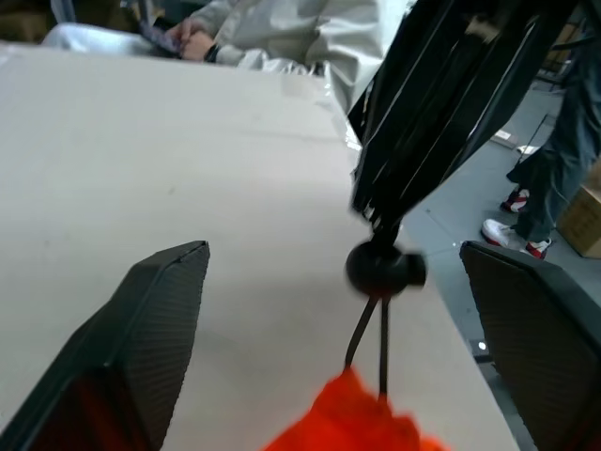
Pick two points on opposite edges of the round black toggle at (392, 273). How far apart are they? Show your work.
Actual span ≈ 1.9 cm
Opposite edges: (346, 264), (425, 281)
Span in the image = √((425 - 346)² + (281 - 264)²) = 81 px
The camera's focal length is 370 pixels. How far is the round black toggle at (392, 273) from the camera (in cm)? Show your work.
Depth = focal length × actual span / span in the image = 370 × 1.9 / 81 = 8.7 cm
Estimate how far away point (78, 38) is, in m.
0.814
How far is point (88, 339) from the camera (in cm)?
6.0
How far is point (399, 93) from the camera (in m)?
0.089
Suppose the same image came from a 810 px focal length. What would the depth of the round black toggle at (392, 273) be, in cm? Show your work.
Depth = focal length × actual span / span in the image = 810 × 1.9 / 81 = 19.0 cm
